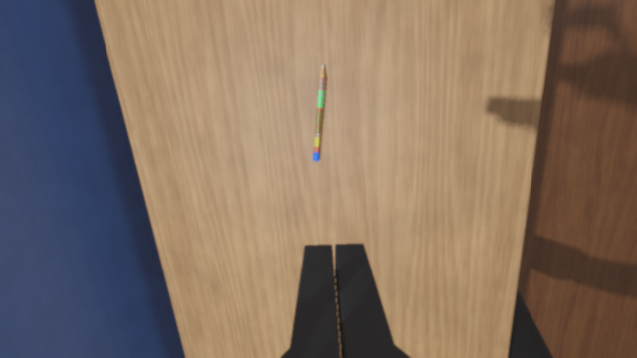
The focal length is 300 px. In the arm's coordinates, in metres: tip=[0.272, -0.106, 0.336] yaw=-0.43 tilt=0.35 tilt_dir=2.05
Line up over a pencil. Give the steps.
Pencil: pixel (318, 114)
Spot straight below the gripper: (389, 129)
Offset right in the picture ≈ -0.082 m
Offset up in the picture ≈ 0.018 m
Picture right, in the arm's axes = (cos(yaw), sin(yaw)) = (cos(-0.43), sin(-0.43)) = (0.909, -0.417)
Picture up, in the arm's axes = (-sin(yaw), cos(yaw)) = (0.417, 0.909)
Move = offset right * picture right + offset up * picture up = -0.082 * (0.909, -0.417) + 0.018 * (0.417, 0.909) = (-0.067, 0.051) m
New position = tip + move = (0.272, -0.106) + (-0.067, 0.051) = (0.205, -0.055) m
Distance to move = sqrt((-0.067)^2 + 0.051^2) = 0.084 m
Already lined up (within 0.02 m)? 0.084 >= 0.02, so no
